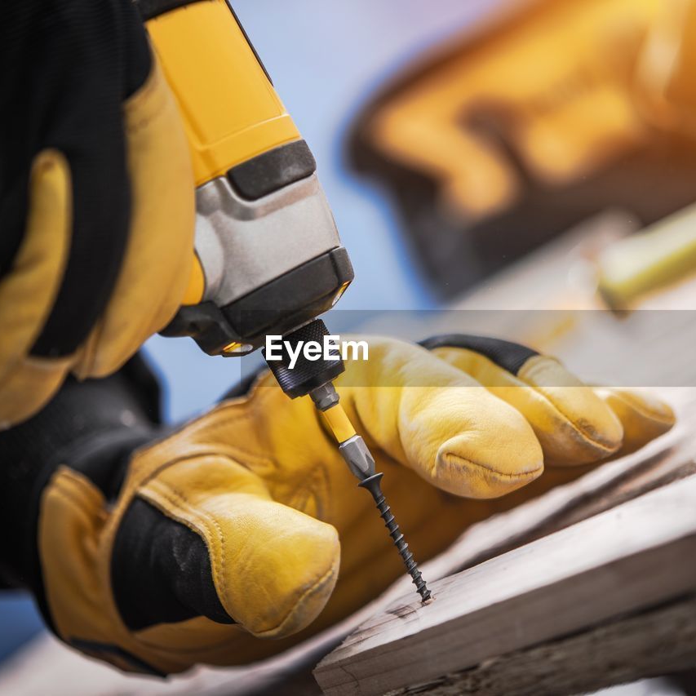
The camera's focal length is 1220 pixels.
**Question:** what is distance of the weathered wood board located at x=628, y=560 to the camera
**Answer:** 13.1 inches.

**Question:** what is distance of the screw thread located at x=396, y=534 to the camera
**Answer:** 16.6 inches.

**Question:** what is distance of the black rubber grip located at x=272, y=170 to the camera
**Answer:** 15.9 inches.

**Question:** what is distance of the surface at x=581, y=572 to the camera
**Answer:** 13.4 inches.

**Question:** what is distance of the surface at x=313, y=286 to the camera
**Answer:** 16.1 inches.

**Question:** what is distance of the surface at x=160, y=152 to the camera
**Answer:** 14.8 inches.

